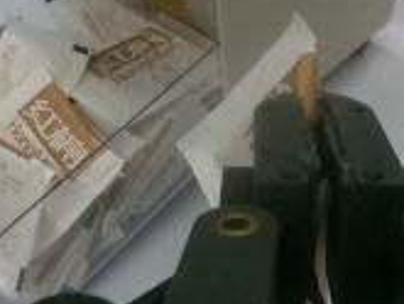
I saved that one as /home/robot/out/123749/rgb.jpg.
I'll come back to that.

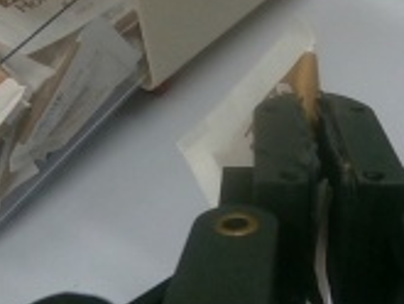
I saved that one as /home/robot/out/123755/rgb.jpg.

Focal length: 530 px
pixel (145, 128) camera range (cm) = 25.2
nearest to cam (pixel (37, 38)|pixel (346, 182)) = pixel (346, 182)
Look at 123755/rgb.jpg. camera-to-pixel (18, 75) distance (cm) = 20.2
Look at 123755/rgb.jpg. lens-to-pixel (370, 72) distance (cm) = 26.2
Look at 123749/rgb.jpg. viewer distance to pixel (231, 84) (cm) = 22.7
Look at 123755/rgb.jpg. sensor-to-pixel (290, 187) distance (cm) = 7.8
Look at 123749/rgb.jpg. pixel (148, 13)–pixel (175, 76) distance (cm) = 5.1
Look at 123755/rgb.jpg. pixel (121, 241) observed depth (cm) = 21.5
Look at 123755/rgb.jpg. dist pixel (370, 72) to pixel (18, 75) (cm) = 16.5
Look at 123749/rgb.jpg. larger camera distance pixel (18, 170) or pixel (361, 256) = pixel (18, 170)
